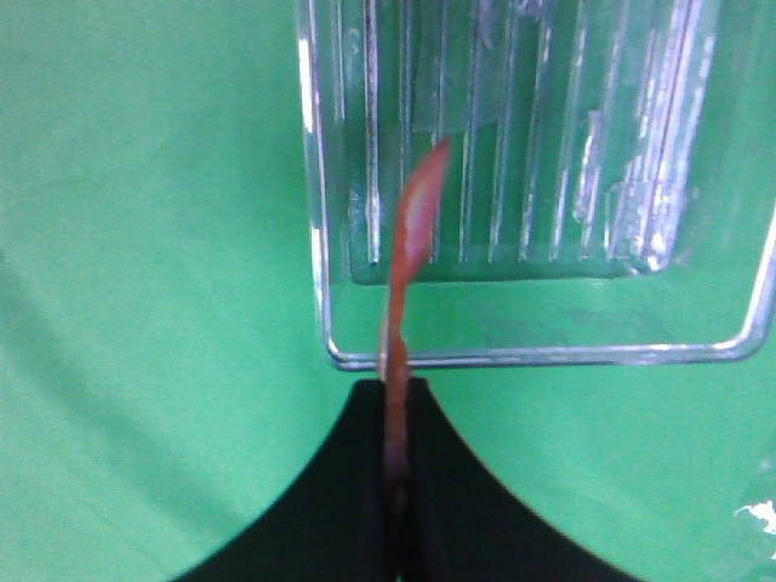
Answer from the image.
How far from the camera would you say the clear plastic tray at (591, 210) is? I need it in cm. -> 21 cm
